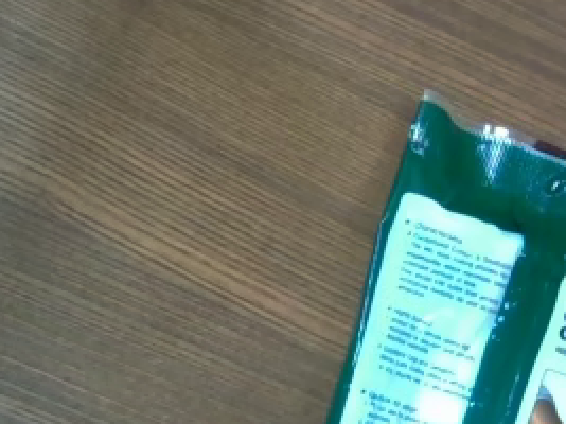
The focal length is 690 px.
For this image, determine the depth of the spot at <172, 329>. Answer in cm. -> Looks like 26.1cm.
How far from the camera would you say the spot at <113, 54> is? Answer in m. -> Roughly 0.269m.
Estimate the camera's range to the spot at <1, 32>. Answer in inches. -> Estimated at 10.1in.
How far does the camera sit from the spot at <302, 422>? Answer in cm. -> That's 27.0cm.
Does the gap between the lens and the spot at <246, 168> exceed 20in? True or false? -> false
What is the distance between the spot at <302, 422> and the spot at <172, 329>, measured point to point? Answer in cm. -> Just about 6.3cm.
